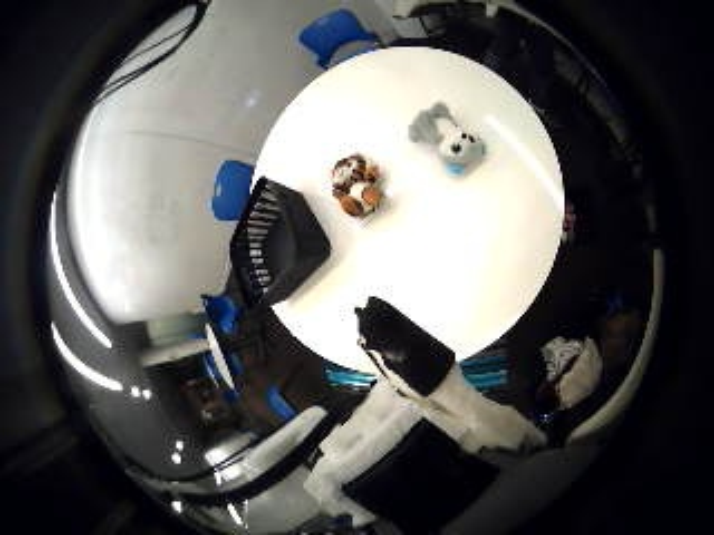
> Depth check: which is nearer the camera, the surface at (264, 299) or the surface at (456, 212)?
The surface at (456, 212)
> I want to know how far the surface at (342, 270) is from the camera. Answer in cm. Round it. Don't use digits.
Forty-four centimetres
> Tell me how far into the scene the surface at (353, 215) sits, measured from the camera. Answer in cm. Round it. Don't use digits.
Thirty-three centimetres
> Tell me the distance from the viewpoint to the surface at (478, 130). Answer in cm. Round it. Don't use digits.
Twenty-three centimetres
